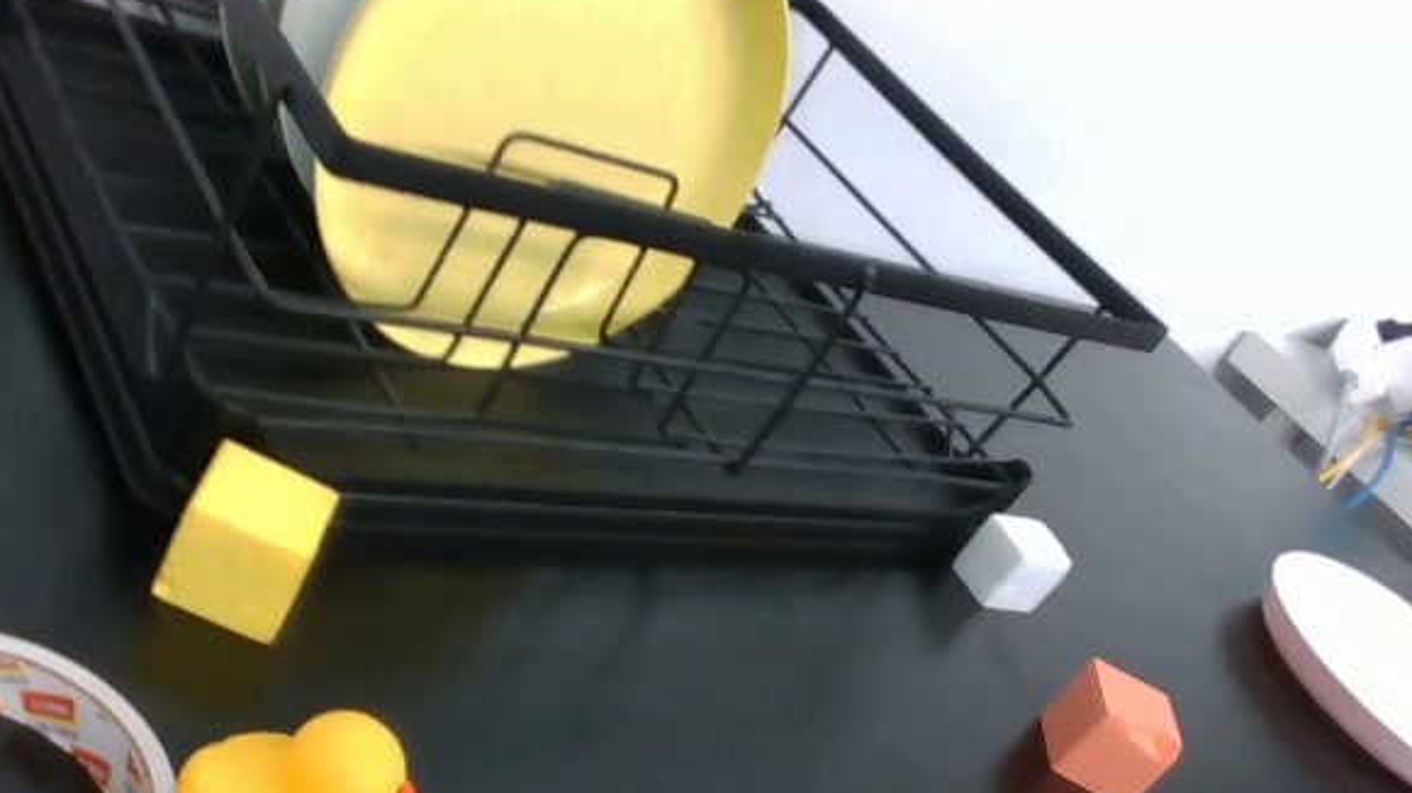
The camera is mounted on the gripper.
the orange block physical width (centimetres): 4.9
the pale yellow plate camera distance (centimetres): 54.0
straight-line distance the rack at x=147, y=212 to the pale yellow plate at x=646, y=62 (centimetres): 18.6
the rack range from camera (centimetres): 51.5
